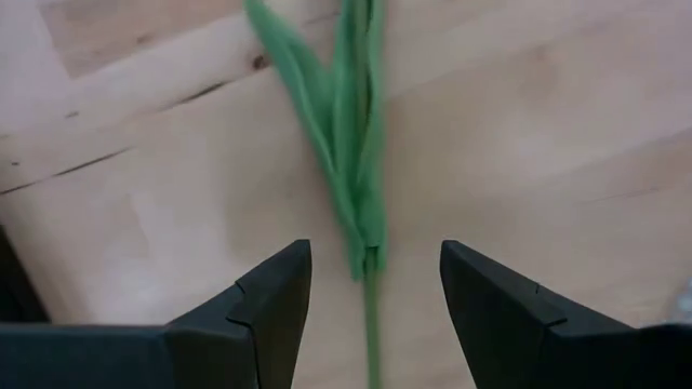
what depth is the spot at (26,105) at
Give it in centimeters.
Around 13.2 cm
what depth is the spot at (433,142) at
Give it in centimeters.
Around 12.8 cm
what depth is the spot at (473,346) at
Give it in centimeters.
Around 8.5 cm
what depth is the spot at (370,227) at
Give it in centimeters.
Around 13.0 cm
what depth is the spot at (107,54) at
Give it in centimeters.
Around 12.8 cm
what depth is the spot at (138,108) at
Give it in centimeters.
Around 13.1 cm
